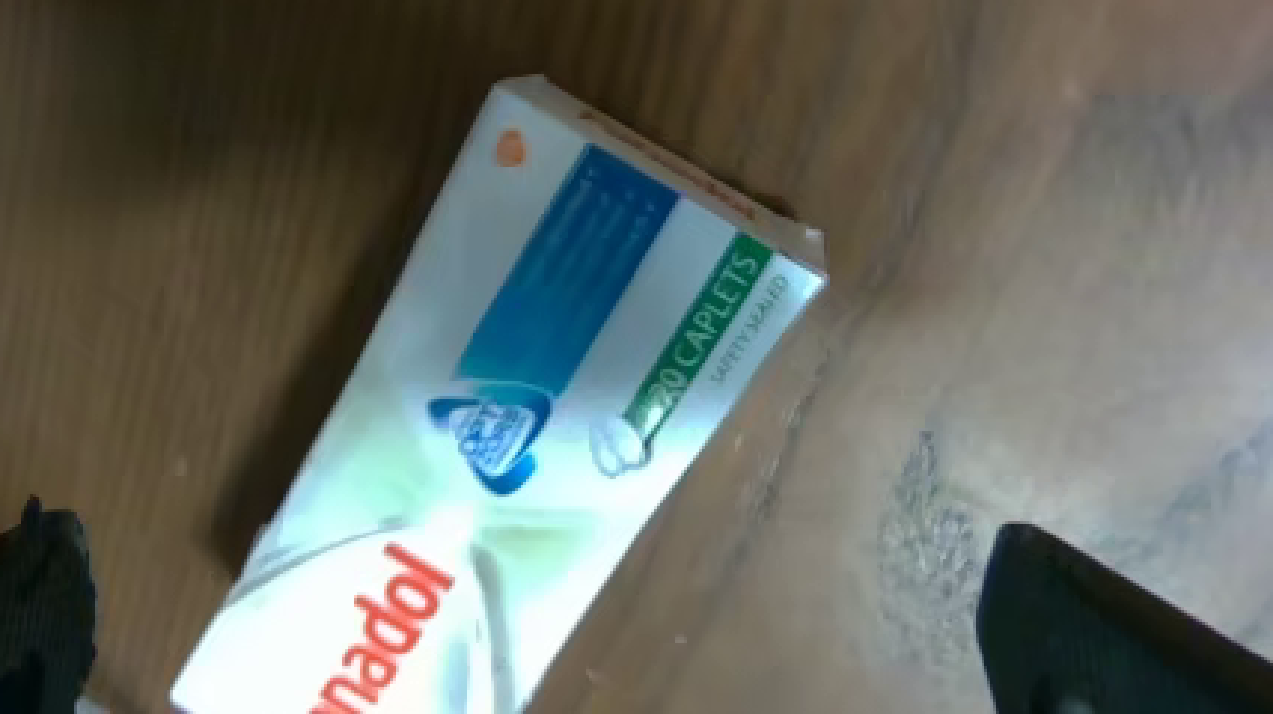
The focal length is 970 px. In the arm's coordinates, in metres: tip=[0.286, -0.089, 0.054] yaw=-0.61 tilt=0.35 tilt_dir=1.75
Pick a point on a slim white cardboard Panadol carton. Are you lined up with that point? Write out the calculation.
Slim white cardboard Panadol carton: at (608, 284)
Going straight down, the gripper lands at: (611, 446)
Error right in the image ≈ 0.000 m
Error up in the image ≈ 0.023 m
Image right, in the arm's axes = (cos(yaw), sin(yaw)) = (cos(-0.61), sin(-0.61)) = (0.820, -0.573)
Image up, in the arm's axes = (-sin(yaw), cos(yaw)) = (0.573, 0.820)
Move = error right * image right + error up * image up = 0.000 * (0.820, -0.573) + 0.023 * (0.573, 0.820) = (0.013, 0.019) m
Goal = tip + move = (0.286, -0.089) + (0.013, 0.019) = (0.299, -0.070) m
Distance to move = sqrt(0.013^2 + 0.019^2) = 0.023 m
Lined up (within 0.02 m)? 0.023 >= 0.02, so no
